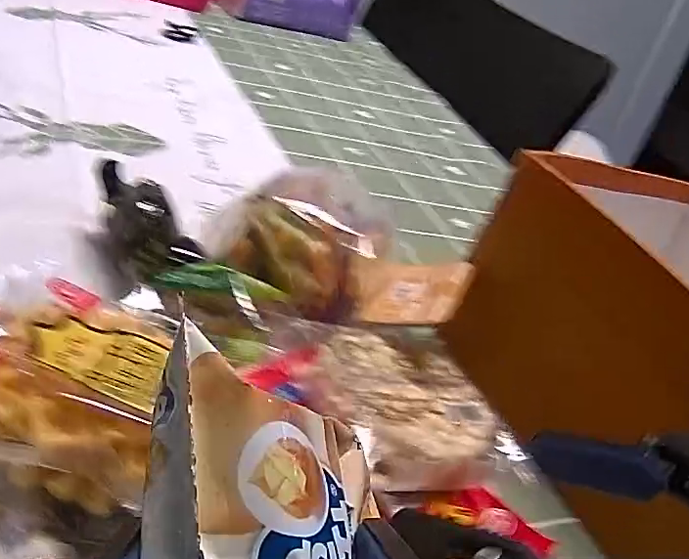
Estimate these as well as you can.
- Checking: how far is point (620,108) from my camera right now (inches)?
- 60.4 in
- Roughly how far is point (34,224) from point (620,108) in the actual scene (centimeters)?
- 146.7 cm
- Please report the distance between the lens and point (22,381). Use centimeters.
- 20.1 cm
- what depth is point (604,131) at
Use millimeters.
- 1561 mm
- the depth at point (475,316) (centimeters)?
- 36.1 cm
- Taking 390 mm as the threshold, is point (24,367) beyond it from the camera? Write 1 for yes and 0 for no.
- 0
